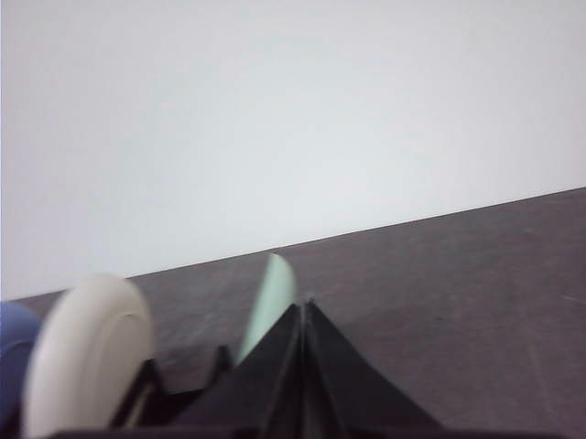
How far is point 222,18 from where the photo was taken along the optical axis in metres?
0.66

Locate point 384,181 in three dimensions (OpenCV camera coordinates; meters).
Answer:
(0.150, -0.066, 0.745)

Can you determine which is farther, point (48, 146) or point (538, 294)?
point (48, 146)

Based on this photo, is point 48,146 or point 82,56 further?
point 48,146

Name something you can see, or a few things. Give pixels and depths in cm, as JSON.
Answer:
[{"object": "green plate", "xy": [267, 300], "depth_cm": 32.7}]

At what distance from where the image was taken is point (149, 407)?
464mm

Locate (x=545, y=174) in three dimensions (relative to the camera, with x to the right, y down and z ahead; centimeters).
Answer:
(41.7, -7.5, 71.1)

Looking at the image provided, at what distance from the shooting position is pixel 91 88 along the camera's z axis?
0.72 meters

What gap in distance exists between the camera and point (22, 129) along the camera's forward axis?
0.76 metres

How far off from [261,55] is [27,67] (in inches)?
16.08

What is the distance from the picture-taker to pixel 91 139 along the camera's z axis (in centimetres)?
75.9

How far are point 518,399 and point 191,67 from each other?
2.122ft

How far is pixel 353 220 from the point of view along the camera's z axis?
2.566 ft

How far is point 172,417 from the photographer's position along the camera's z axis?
48.2cm

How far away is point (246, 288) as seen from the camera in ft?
2.30

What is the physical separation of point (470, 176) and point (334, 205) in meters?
0.24

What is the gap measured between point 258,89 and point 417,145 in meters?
0.29

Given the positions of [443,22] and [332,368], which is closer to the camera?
[332,368]
